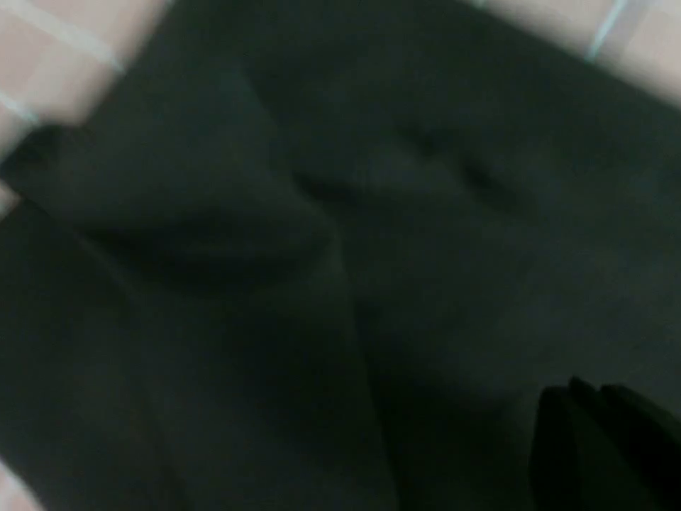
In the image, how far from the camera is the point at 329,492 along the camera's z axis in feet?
0.659

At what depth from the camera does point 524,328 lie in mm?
202

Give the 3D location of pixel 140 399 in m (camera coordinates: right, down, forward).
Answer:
(-0.069, 0.050, 0.223)

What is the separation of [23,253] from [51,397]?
5.7 centimetres

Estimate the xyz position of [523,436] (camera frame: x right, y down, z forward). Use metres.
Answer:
(0.056, 0.055, 0.195)

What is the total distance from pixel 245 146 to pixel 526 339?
0.391 feet

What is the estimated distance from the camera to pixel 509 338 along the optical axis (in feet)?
0.662

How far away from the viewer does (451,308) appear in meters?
0.208

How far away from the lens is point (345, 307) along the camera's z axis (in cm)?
21.4

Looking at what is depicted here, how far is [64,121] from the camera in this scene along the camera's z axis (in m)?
0.261

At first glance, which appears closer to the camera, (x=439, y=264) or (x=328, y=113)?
(x=439, y=264)

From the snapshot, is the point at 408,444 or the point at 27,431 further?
the point at 27,431

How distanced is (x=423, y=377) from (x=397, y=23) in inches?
4.81

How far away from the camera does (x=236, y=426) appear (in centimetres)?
21.3

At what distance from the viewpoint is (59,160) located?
0.839 ft

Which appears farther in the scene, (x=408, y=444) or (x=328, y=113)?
(x=328, y=113)

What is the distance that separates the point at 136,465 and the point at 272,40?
16.1cm

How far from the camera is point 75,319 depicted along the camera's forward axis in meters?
0.236

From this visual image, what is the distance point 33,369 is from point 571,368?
18.6 centimetres

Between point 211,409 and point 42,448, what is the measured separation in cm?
6.3

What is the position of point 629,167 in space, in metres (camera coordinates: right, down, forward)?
(0.093, -0.028, 0.208)
